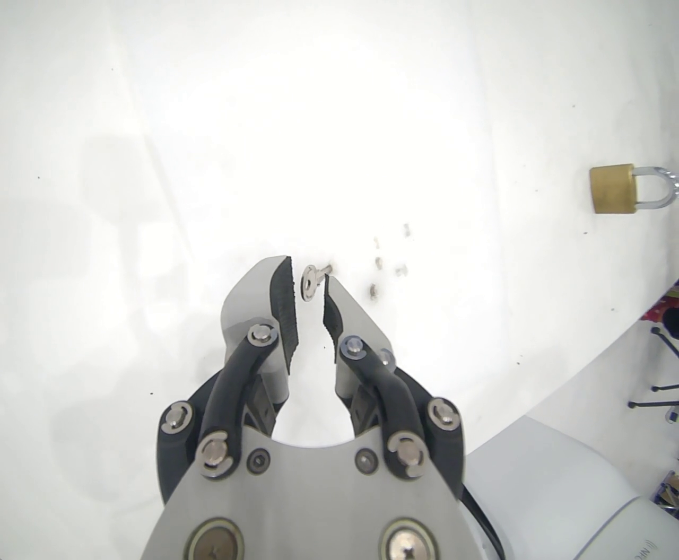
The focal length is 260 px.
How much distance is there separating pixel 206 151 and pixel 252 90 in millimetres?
39

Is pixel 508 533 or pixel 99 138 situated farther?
pixel 508 533

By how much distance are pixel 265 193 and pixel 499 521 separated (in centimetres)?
43.2

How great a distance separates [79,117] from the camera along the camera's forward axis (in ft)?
0.343

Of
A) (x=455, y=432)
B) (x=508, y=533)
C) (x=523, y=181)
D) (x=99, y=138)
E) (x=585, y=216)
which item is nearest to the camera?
(x=455, y=432)

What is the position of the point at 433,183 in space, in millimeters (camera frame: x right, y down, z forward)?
(74, -66, 166)

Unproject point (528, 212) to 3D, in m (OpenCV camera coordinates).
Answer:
(0.169, -0.058, 0.200)

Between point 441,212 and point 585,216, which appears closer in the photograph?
point 441,212

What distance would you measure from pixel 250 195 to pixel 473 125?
6.26 inches

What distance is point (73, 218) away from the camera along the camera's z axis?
112mm

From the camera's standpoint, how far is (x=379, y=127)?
14.7 centimetres

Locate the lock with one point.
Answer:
(614, 187)

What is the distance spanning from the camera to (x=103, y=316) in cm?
12.4

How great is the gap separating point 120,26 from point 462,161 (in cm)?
20.4

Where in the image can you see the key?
(308, 278)

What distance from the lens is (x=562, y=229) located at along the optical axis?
0.218m

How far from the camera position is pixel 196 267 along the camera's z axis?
133 millimetres

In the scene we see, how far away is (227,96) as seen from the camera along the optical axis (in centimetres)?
12.1

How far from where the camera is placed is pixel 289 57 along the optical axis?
0.126m
